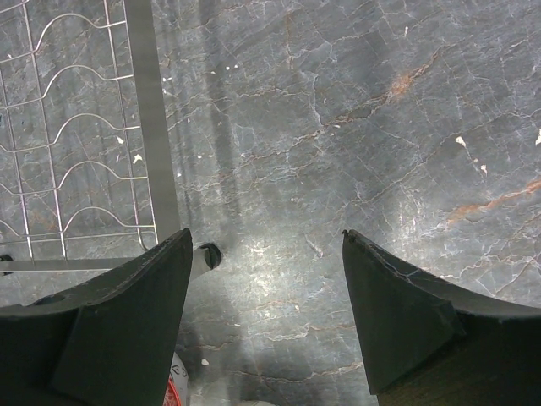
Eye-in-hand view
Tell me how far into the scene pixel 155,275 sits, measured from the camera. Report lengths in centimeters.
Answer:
10.2
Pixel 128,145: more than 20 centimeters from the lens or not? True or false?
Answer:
true
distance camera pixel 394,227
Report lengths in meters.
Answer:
0.247
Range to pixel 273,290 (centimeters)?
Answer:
28.2
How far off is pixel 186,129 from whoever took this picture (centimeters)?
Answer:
28.7
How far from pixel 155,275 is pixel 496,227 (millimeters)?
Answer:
230
